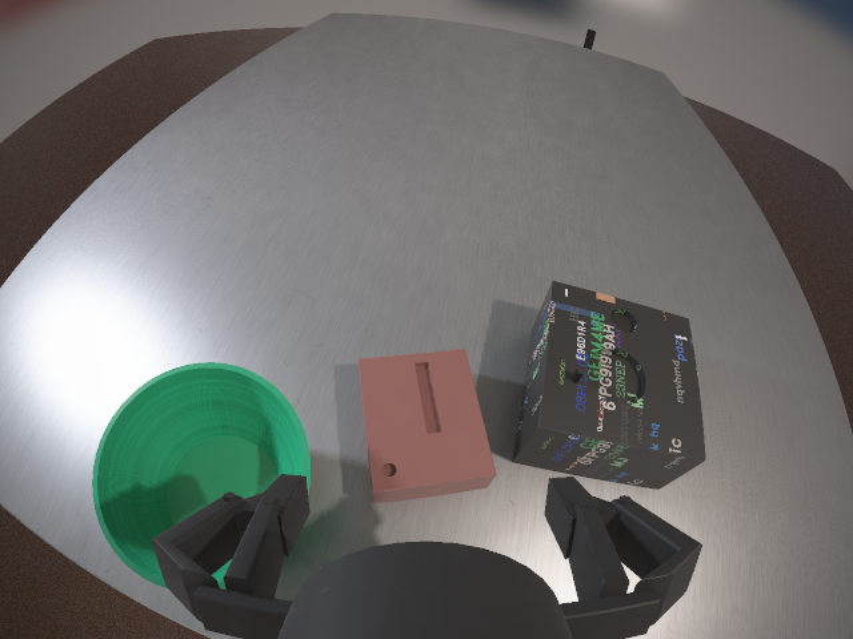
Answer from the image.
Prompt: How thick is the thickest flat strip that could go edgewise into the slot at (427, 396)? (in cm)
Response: 1

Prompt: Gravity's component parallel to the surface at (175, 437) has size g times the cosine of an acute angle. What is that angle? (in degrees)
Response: 31

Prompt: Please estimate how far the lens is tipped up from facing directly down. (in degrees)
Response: 38

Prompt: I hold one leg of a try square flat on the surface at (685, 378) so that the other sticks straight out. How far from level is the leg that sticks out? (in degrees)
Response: 90

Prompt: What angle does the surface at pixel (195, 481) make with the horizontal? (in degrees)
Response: 0

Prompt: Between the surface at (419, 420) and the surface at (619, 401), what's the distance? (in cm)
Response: 13

